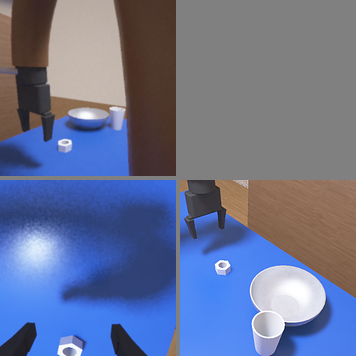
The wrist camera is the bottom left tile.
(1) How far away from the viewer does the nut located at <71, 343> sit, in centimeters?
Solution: About 21 centimeters.
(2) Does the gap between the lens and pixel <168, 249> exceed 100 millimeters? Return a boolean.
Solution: True
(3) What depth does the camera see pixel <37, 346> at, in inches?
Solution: About 9 inches.
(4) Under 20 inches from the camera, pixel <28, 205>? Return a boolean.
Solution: True
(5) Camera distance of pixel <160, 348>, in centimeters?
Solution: About 25 centimeters.
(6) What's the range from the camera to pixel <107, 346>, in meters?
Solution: About 0.24 meters.
